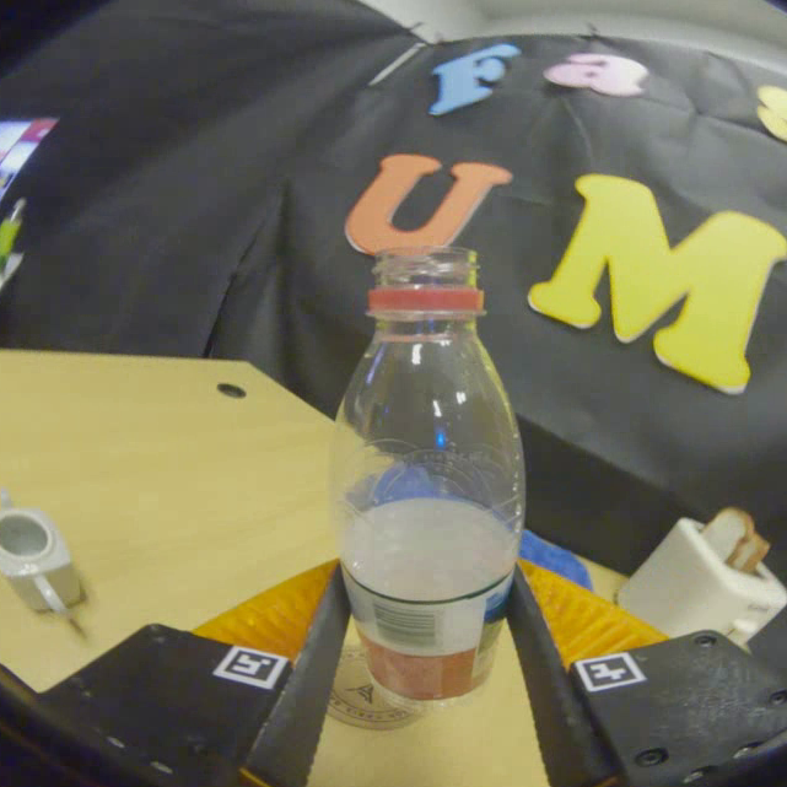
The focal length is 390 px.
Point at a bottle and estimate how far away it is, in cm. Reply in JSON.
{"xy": [425, 454], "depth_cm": 9.2}
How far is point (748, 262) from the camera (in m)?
0.443
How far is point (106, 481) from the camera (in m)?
0.284
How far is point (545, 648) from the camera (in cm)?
7.4
